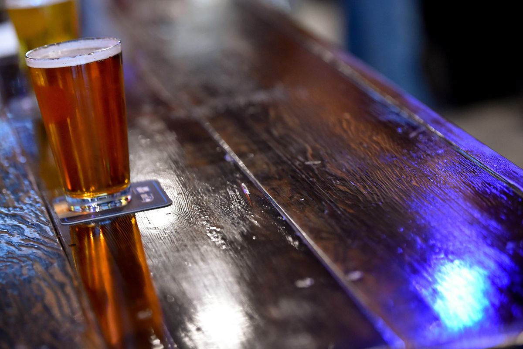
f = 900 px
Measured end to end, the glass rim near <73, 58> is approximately 8.6 cm.
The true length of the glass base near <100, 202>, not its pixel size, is 5.8 cm.
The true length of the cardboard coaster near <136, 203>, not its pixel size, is 10.5 cm.
